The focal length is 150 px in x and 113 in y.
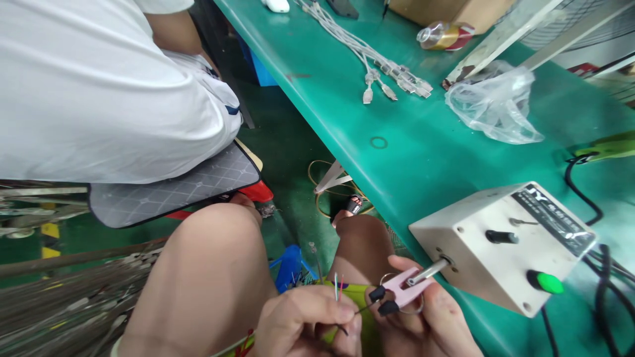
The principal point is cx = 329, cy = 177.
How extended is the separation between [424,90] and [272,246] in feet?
3.340

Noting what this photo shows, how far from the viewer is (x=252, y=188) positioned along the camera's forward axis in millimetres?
735

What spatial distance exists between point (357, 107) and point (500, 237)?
289 mm

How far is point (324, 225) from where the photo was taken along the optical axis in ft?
3.050

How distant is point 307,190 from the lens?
1009 millimetres

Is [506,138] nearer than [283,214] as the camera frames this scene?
Yes

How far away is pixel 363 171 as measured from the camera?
21.3cm

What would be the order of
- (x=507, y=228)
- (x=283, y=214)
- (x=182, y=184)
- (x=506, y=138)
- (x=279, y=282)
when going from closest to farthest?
(x=507, y=228), (x=506, y=138), (x=182, y=184), (x=279, y=282), (x=283, y=214)

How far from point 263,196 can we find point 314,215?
329 mm

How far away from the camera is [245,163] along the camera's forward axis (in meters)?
0.462

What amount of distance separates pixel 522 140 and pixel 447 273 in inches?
14.08

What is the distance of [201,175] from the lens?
1.375ft

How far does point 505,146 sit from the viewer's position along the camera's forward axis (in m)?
0.326

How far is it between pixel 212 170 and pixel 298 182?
61.4cm

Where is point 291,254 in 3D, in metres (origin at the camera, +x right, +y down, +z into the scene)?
(-0.170, 0.456, 0.689)

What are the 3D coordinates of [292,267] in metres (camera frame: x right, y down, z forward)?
(-0.136, 0.434, 0.563)

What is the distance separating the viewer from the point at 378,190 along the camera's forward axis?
0.205m

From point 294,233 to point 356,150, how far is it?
2.736 feet

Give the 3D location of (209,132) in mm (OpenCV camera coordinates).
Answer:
(-257, -128, 332)

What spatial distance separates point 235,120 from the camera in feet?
1.387

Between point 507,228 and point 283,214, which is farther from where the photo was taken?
point 283,214

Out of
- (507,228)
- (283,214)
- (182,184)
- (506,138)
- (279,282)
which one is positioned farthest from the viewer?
(283,214)
